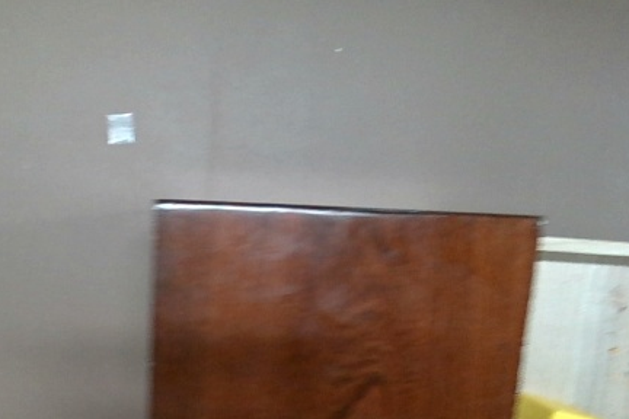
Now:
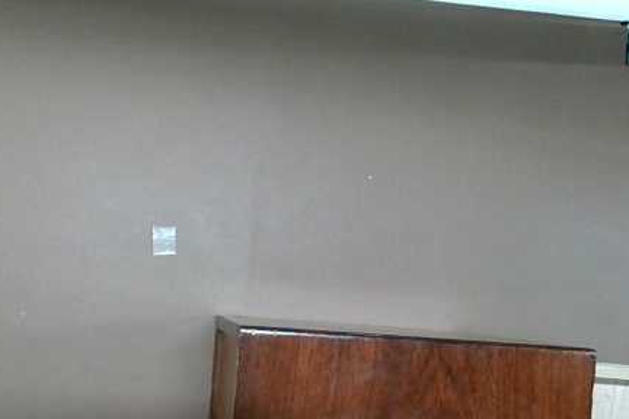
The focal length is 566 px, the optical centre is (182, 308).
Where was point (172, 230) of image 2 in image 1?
[128, 117]
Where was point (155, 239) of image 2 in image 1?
[110, 127]
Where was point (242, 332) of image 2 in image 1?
[158, 207]
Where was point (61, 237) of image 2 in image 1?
[15, 130]
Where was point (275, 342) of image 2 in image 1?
[192, 216]
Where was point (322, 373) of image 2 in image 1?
[242, 246]
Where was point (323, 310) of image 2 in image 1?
[288, 197]
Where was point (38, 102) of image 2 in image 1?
out of view
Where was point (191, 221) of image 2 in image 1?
[147, 107]
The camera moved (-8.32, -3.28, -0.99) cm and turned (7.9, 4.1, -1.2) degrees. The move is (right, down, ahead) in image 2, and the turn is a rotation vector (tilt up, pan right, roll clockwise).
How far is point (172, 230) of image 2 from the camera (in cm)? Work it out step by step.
Match in image 1: (128, 117)
Lens distortion: small
Without the rotation = (128, 117) rotated by (-7.9, -4.1, 1.2) degrees = (93, 198)
Disparity in x = 93 − 172 = -79 px
Pixels from centre = 93 − 182 = -89 px
Depth = (focal length × move right − pixels from centre × move ahead) ÷ disparity = (566 × (-8.32) − (-89) × (-0.99)) ÷ (-79) = (-4709.12 − 88.11) ÷ (-79) = -4797.23 ÷ (-79) = 60.7 cm
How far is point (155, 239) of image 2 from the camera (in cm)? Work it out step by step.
Match in image 1: (110, 127)
Lens distortion: small
Without the rotation = (110, 127) rotated by (-7.9, -4.1, 1.2) degrees = (74, 207)
Disparity in x = 74 − 155 = -81 px
Pixels from centre = 74 − 182 = -108 px
Depth = (focal length × move right − pixels from centre × move ahead) ÷ disparity = (566 × (-8.32) − (-108) × (-0.99)) ÷ (-81) = (-4709.12 − 106.92) ÷ (-81) = -4816.04 ÷ (-81) = 59.5 cm
